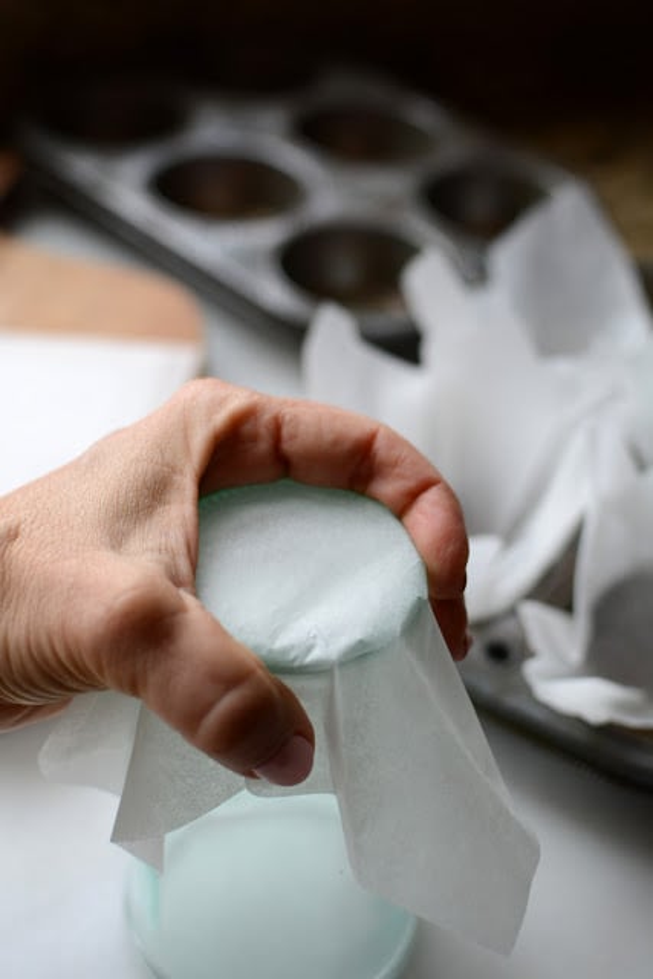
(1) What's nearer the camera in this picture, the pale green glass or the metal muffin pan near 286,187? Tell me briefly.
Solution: The pale green glass is the nearer one.
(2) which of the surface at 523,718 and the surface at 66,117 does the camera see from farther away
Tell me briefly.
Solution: the surface at 66,117
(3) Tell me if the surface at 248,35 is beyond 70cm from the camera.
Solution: Yes
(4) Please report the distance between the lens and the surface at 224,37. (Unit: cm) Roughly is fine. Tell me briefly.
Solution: About 96cm.
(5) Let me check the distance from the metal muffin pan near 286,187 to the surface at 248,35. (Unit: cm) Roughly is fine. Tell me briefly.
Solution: roughly 13cm
